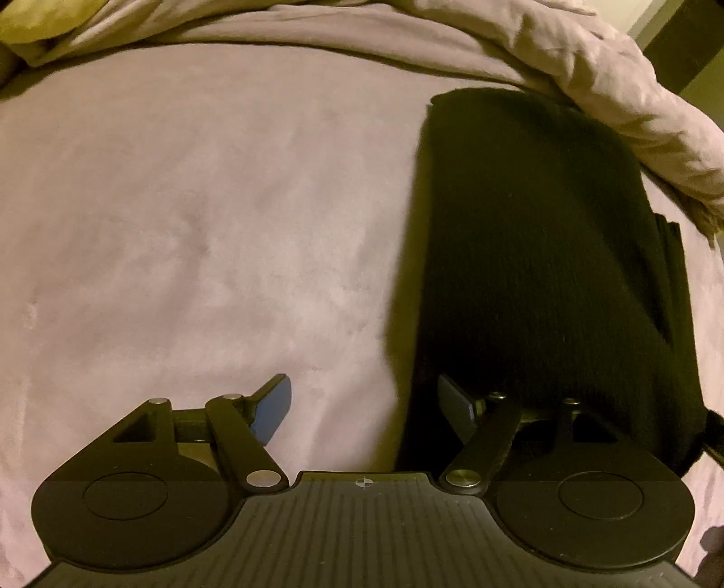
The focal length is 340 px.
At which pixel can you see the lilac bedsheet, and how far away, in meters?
(181,226), 0.184 meters

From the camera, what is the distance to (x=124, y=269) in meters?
0.17

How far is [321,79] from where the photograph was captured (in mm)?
267

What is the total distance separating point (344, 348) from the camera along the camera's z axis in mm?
184

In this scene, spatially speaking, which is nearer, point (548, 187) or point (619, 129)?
point (548, 187)

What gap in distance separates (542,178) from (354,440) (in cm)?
18.6

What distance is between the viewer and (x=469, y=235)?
0.18 meters

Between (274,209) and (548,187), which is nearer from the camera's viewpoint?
(548,187)

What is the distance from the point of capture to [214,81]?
0.24 m

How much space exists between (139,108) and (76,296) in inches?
6.93

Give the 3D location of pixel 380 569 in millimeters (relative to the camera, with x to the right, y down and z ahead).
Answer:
(3, 41, 40)

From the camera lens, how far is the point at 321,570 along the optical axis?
3.9 centimetres

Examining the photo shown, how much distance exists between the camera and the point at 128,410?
13.9 cm

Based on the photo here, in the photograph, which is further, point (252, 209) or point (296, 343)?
point (252, 209)

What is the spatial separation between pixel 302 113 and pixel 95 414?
259mm

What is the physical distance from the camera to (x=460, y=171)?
0.653ft

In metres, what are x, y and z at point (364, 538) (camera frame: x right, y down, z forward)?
(0.000, 0.040, 0.046)

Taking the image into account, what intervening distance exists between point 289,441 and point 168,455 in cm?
10.0
